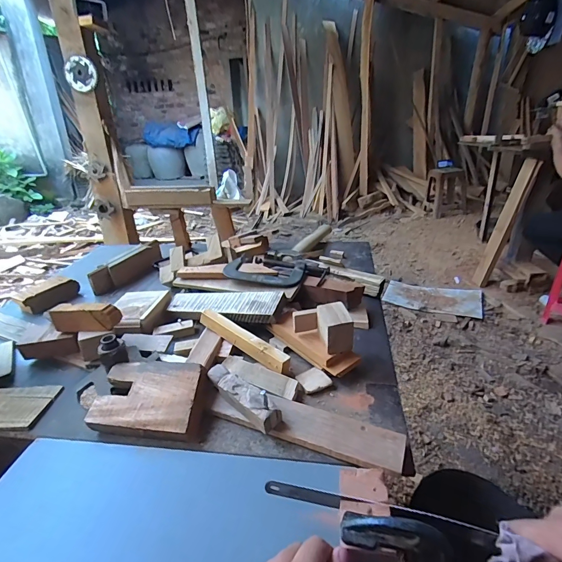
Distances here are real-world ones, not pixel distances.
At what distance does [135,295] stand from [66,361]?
15.8 cm

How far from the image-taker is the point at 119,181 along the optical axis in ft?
6.096

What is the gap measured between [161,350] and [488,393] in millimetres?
1351

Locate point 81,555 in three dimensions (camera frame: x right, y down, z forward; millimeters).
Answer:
(-177, 242, 316)

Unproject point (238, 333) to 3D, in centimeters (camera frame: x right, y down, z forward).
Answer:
(-6.4, 8.0, 53.5)

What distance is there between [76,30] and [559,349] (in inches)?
104.65

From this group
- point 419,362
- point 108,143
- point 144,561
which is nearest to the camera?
point 144,561

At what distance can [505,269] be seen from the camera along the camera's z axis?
2048mm

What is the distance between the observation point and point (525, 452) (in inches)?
44.48

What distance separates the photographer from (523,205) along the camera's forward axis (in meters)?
1.979

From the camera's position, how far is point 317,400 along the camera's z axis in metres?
0.463

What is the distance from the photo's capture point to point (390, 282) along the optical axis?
230.4 centimetres

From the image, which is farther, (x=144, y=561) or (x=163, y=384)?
(x=163, y=384)

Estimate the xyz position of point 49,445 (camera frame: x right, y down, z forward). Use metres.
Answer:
(-0.268, 0.190, 0.410)

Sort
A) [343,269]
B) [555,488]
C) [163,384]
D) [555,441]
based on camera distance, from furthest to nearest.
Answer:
1. [555,441]
2. [555,488]
3. [343,269]
4. [163,384]

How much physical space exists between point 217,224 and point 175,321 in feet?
1.124

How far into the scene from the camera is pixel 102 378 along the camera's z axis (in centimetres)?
49.5

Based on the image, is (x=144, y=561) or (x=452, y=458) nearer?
(x=144, y=561)

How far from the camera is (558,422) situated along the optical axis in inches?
49.16

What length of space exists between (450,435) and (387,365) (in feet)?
3.066

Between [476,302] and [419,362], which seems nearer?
[419,362]

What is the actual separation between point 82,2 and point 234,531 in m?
2.184

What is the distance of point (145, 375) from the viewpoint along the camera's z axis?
18.03 inches
